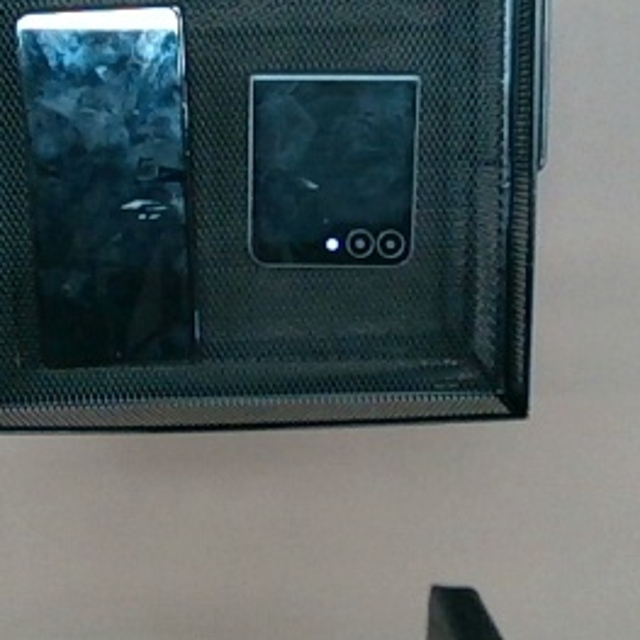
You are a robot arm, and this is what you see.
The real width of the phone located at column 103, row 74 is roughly 6.7 cm.
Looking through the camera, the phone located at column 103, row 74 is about 40.2 cm away.
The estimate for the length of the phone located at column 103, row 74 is 15.3 cm.
